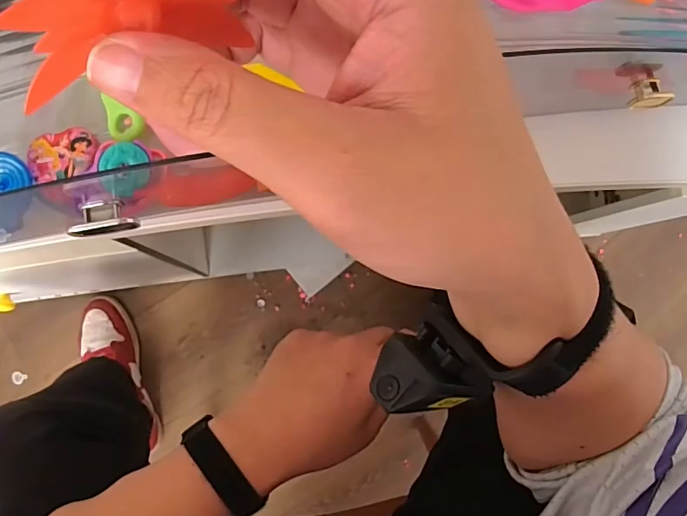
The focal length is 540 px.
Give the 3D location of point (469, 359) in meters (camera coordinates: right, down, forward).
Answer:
(0.055, 0.041, 0.221)

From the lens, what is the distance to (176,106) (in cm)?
11.9

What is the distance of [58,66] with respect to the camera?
121 millimetres

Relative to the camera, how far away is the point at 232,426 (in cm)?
33.4

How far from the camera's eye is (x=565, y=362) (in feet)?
0.663

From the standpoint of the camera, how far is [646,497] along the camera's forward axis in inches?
9.61

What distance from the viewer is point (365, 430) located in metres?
0.373

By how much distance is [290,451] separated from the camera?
33.7cm

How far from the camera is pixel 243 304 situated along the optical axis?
0.997 metres

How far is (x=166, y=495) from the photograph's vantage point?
1.016 feet
